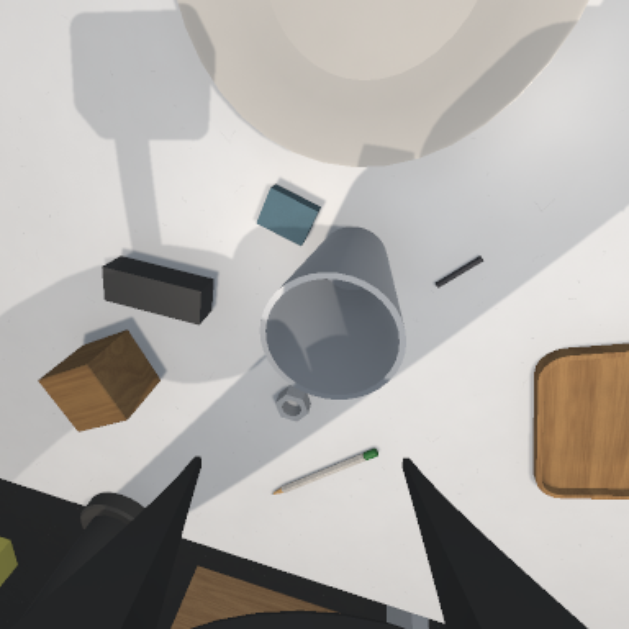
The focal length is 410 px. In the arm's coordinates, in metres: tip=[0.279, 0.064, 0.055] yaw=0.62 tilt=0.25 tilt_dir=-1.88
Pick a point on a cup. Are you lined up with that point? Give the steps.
Cup: at (336, 320)
Where the gripper would land: (338, 319)
Gap right in the picture ≈ -0.001 m
Gap up in the picture ≈ 0.001 m
Picture right, in the arm's axes = (cos(yaw), sin(yaw)) = (cos(0.62), sin(0.62)) = (0.814, 0.581)
Picture up, in the arm's axes = (-sin(yaw), cos(yaw)) = (-0.581, 0.814)
Move = gap right × picture right + gap up × picture up = -0.001 × (0.814, 0.581) + 0.001 × (-0.581, 0.814) = (-0.001, 0.000) m
Target = tip + move = (0.279, 0.064) + (-0.001, 0.000) = (0.278, 0.064) m
Distance to move = √((-0.001)² + 0.000²) = 0.001 m
Lined up (within 0.02 m)? 0.001 < 0.02, so yes
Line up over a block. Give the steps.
Block: at (287, 215)
Where the gripper would land: (338, 319)
Gap right in the picture ≈ -0.041 m
Gap up in the picture ≈ 0.058 m
Picture right, in the arm's axes = (cos(yaw), sin(yaw)) = (cos(0.62), sin(0.62)) = (0.814, 0.581)
Picture up, in the arm's axes = (-sin(yaw), cos(yaw)) = (-0.581, 0.814)
Move = gap right × picture right + gap up × picture up = -0.041 × (0.814, 0.581) + 0.058 × (-0.581, 0.814) = (-0.067, 0.023) m
Target = tip + move = (0.279, 0.064) + (-0.067, 0.023) = (0.212, 0.087) m
Distance to move = √((-0.067)² + 0.023²) = 0.071 m
Already lined up (within 0.02 m)? 0.071 ≥ 0.02, so no
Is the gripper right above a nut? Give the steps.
Nut: at (290, 408)
Where the gripper would land: (338, 319)
Gap right in the picture ≈ -0.042 m
Gap up in the picture ≈ -0.114 m
Picture right, in the arm's axes = (cos(yaw), sin(yaw)) = (cos(0.62), sin(0.62)) = (0.814, 0.581)
Picture up, in the arm's axes = (-sin(yaw), cos(yaw)) = (-0.581, 0.814)
Move = gap right × picture right + gap up × picture up = -0.042 × (0.814, 0.581) + (-0.114) × (-0.581, 0.814) = (0.032, -0.117) m
Target = tip + move = (0.279, 0.064) + (0.032, -0.117) = (0.311, -0.053) m
Distance to move = √(0.032² + (-0.117)²) = 0.121 m
Lined up (within 0.02 m)? 0.121 ≥ 0.02, so no
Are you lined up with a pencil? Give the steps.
Pencil: at (328, 470)
Where the gripper would land: (338, 319)
Gap right in the picture ≈ -0.006 m
Gap up in the picture ≈ -0.181 m
Picture right, in the arm's axes = (cos(yaw), sin(yaw)) = (cos(0.62), sin(0.62)) = (0.814, 0.581)
Picture up, in the arm's axes = (-sin(yaw), cos(yaw)) = (-0.581, 0.814)
Move = gap right × picture right + gap up × picture up = -0.006 × (0.814, 0.581) + (-0.181) × (-0.581, 0.814) = (0.100, -0.151) m
Target = tip + move = (0.279, 0.064) + (0.100, -0.151) = (0.379, -0.087) m
Distance to move = √(0.100² + (-0.151)²) = 0.181 m
Lined up (within 0.02 m)? 0.181 ≥ 0.02, so no
